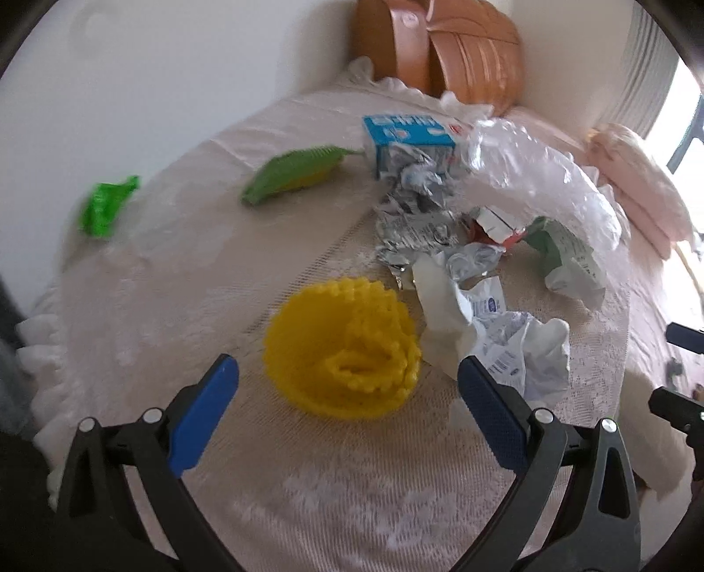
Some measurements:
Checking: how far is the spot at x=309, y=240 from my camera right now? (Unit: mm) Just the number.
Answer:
213
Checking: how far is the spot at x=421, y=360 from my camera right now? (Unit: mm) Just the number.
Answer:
166
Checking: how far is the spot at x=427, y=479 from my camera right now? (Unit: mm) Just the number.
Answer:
128
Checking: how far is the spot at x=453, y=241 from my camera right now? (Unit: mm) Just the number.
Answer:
213
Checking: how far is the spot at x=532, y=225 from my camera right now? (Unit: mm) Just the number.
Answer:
185
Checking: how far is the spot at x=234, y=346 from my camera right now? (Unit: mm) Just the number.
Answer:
170
